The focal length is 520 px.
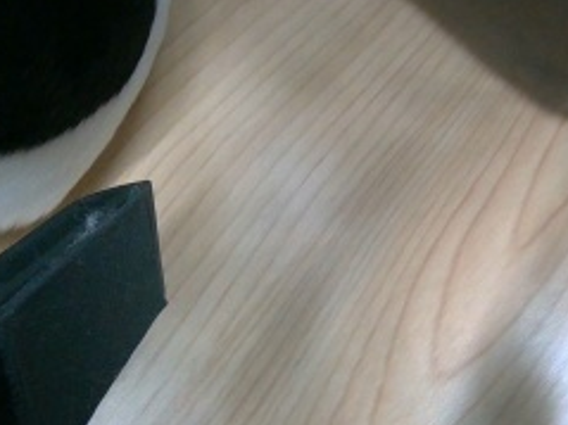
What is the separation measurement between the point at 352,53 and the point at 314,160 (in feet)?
0.140

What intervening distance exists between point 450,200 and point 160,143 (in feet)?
0.275

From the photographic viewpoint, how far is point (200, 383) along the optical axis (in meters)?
0.122

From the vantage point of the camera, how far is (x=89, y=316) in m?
0.072

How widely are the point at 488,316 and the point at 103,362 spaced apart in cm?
8.6

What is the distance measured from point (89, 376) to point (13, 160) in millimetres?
53

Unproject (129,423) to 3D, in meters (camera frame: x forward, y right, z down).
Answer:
(0.120, -0.033, 0.046)

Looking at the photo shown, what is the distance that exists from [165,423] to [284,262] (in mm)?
44

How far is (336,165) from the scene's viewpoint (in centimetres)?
14.5

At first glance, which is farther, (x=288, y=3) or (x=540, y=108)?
(x=288, y=3)

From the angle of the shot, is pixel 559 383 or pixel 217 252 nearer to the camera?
pixel 559 383

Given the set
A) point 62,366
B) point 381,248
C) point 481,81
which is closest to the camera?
point 62,366

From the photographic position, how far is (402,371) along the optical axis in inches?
4.62

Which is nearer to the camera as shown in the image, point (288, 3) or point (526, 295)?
point (526, 295)

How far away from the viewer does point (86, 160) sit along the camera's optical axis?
0.125 metres

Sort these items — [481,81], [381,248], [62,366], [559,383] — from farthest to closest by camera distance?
[481,81] → [381,248] → [559,383] → [62,366]

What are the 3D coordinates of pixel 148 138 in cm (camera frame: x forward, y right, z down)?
(15.5, -3.8, -2.2)

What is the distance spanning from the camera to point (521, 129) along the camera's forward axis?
0.470 ft

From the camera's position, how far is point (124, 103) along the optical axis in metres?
0.127

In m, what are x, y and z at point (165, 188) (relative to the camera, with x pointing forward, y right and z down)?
(0.147, -0.032, -0.007)

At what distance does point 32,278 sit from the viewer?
0.063 m

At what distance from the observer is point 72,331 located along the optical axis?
0.069m
